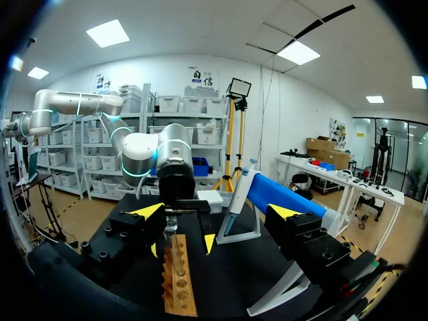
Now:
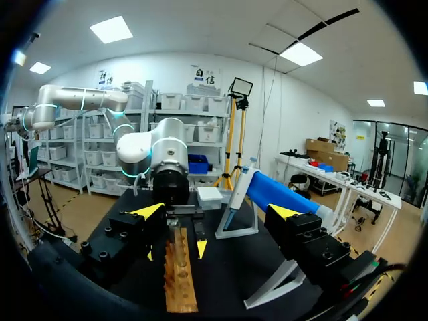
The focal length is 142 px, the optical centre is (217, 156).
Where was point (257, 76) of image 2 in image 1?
[255, 76]
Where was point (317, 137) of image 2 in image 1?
[318, 136]
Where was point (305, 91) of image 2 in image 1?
[303, 90]
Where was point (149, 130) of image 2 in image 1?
[148, 132]
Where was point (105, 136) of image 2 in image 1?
[104, 141]
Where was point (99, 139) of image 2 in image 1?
[99, 144]
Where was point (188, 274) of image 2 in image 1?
[188, 283]
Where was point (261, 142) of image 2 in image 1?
[261, 142]
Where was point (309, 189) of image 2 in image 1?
[311, 188]
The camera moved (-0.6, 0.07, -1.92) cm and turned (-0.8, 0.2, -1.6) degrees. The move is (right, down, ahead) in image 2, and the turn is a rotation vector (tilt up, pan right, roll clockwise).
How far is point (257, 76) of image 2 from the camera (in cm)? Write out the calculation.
Same point in image 1: (255, 76)
Lens distortion: too large to triangulate
Estimated depth ≈ 242.4 cm
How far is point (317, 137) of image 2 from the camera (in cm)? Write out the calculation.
Same point in image 1: (318, 136)
Lens distortion: too large to triangulate
Estimated depth ≈ 304.0 cm
